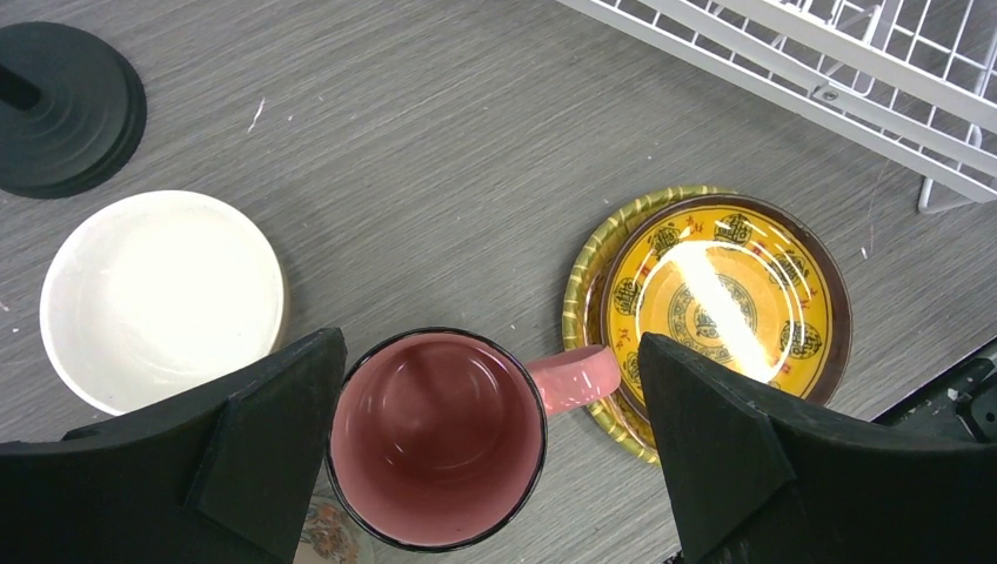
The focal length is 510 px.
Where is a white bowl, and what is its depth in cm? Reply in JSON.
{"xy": [164, 293], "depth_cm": 28.1}
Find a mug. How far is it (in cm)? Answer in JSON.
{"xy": [437, 440], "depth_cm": 30.2}
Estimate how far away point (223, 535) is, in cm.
8.5
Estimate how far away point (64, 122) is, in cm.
29.9
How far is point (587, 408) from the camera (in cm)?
31.9
